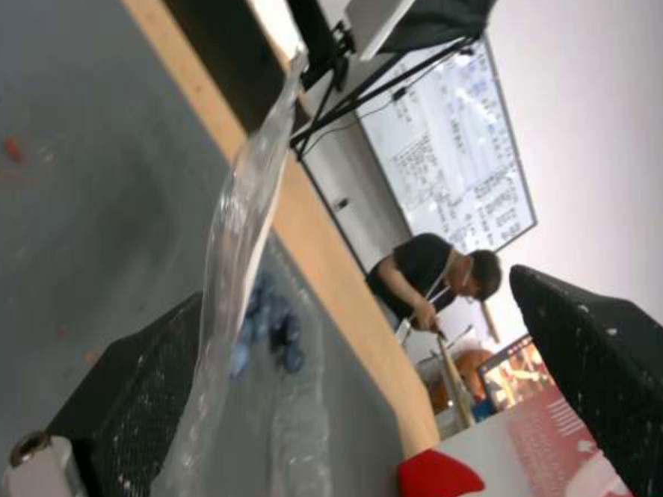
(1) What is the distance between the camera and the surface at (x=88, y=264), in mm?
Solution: The camera is 174 millimetres from the surface at (x=88, y=264).
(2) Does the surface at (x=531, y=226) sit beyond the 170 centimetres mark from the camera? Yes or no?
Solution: yes
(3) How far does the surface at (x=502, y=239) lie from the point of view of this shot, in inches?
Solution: Close to 120.5 inches.
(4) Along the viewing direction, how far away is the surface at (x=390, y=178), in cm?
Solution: Roughly 275.9 centimetres.
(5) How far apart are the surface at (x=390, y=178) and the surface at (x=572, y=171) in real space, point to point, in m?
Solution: ~1.374 metres
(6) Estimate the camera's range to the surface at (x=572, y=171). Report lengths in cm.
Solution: I'd estimate 275.4 centimetres.
